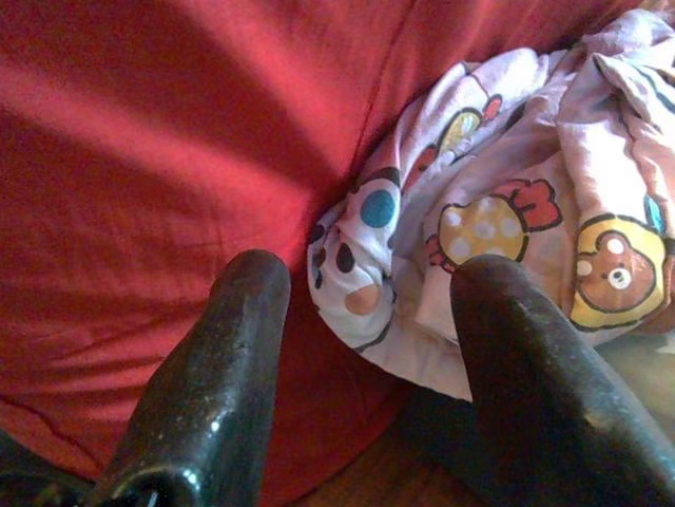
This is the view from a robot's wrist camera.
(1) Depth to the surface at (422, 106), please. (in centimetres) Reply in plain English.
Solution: Depth: 34.5cm.
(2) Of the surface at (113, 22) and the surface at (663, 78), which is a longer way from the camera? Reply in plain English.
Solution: That would be the surface at (663, 78).
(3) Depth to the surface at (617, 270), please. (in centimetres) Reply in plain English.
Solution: Estimated at 25.1cm.
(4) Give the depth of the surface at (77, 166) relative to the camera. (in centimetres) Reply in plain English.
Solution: Close to 13.9cm.
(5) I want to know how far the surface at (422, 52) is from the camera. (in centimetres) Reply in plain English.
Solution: Roughly 30.1cm.
